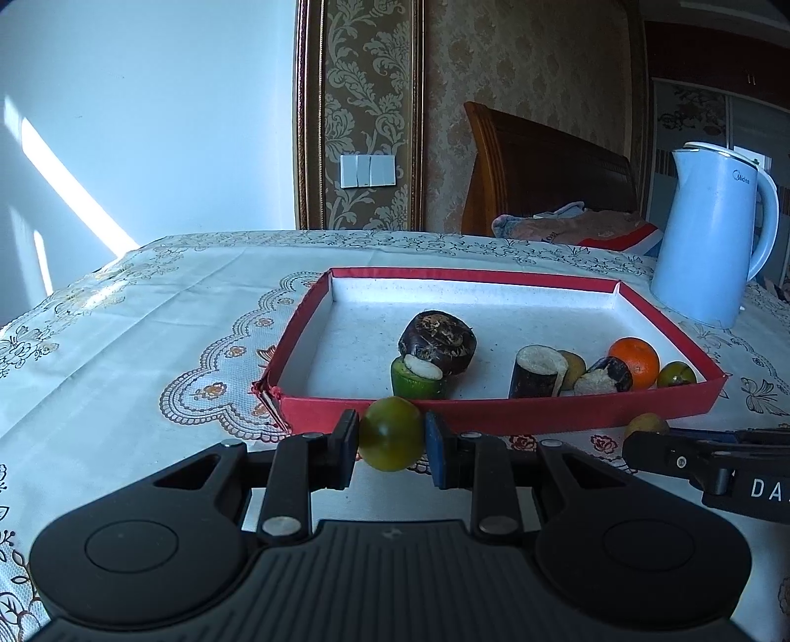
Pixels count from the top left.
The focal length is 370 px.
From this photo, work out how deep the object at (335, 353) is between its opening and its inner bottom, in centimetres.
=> 3.2
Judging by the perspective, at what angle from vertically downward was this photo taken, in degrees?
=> 63
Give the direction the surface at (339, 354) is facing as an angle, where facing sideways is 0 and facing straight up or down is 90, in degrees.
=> 88
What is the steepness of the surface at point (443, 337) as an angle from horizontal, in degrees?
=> 25
